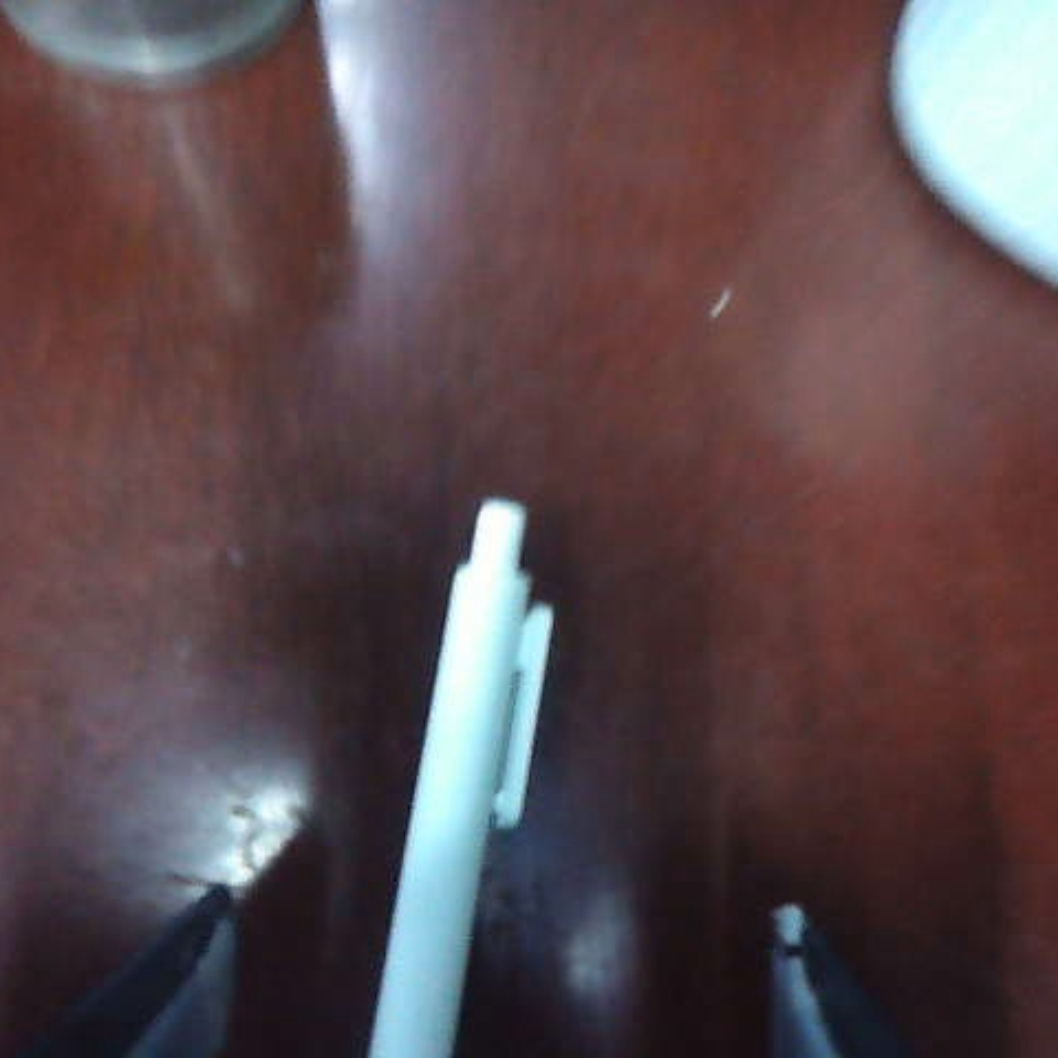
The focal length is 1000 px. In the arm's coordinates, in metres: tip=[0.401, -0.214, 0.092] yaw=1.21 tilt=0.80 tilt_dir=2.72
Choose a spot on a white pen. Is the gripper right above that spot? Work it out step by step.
White pen: pixel (455, 818)
Where the gripper would land: (504, 905)
Gap right in the image ~ -0.006 m
Gap up in the image ~ 0.010 m
Image right, in the arm's axes = (cos(yaw), sin(yaw)) = (cos(1.21), sin(1.21)) = (0.353, 0.936)
Image up, in the arm's axes = (-sin(yaw), cos(yaw)) = (-0.936, 0.353)
Move = gap right * image right + gap up * image up = -0.006 * (0.353, 0.936) + 0.010 * (-0.936, 0.353) = (-0.011, -0.002) m
Target = tip + move = (0.401, -0.214) + (-0.011, -0.002) = (0.390, -0.216) m
Distance to move = sqrt((-0.011)**2 + (-0.002)**2) = 0.011 m
Lined up (within 0.02 m)? 0.011 < 0.02, so yes
